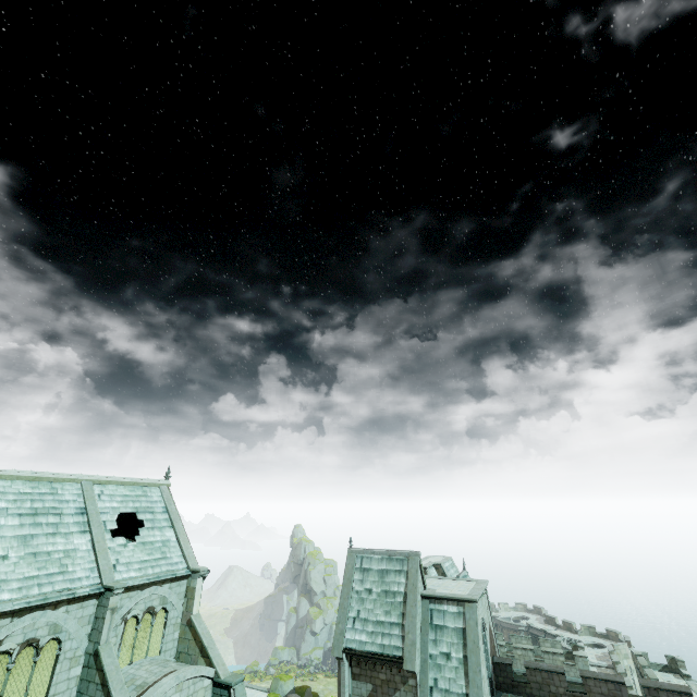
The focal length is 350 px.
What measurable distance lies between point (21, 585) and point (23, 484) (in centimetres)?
607

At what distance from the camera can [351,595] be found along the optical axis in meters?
24.5

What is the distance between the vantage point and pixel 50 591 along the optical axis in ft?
56.0

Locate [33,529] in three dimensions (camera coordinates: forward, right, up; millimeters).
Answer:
(18750, -16963, -9756)

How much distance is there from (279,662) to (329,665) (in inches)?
400

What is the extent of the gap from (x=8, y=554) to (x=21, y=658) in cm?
1531

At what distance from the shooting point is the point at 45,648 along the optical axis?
1016 inches

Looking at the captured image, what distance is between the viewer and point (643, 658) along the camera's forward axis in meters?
34.8

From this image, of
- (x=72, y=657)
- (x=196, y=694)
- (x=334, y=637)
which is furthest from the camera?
(x=334, y=637)

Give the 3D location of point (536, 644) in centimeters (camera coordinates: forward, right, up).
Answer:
(6141, 3310, -5210)

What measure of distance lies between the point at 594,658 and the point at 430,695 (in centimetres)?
4852

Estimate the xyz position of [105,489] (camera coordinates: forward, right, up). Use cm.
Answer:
(2392, -1671, -968)

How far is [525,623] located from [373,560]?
200 feet

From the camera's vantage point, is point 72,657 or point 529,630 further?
point 529,630

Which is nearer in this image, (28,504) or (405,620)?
(28,504)

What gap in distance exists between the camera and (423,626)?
2247 centimetres

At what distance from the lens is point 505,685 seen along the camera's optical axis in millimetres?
23562

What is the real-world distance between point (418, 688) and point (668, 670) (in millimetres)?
34113

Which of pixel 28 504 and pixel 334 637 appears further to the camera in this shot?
pixel 334 637

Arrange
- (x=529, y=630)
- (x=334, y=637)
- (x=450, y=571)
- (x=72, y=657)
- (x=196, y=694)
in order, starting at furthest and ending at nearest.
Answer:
(x=529, y=630) > (x=450, y=571) > (x=334, y=637) > (x=196, y=694) > (x=72, y=657)

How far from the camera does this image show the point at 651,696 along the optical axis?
20625mm

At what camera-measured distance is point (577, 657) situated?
115 feet

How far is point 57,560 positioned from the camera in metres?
18.5
